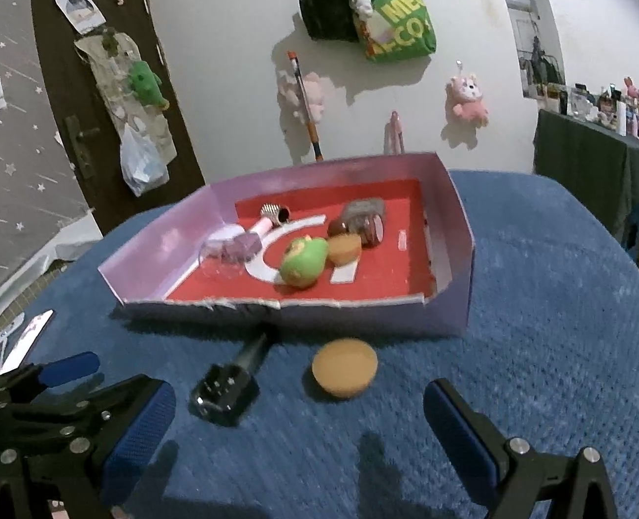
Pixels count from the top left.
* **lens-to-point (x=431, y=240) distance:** 279 millimetres
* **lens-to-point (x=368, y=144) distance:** 1387 millimetres
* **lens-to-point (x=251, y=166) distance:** 1541 millimetres
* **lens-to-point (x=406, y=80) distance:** 1180 millimetres
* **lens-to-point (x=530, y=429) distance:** 111 millimetres
